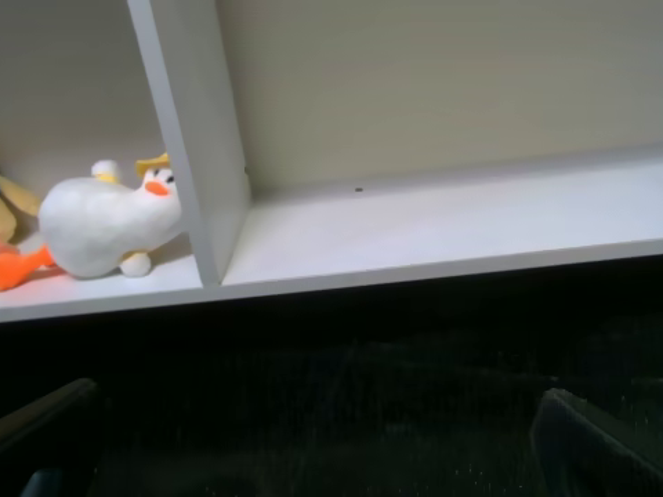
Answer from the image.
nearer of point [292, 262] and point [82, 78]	Point [292, 262].
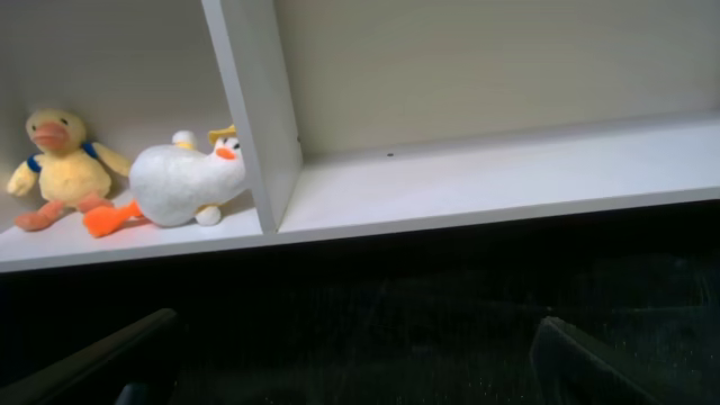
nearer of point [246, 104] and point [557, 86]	Point [246, 104].
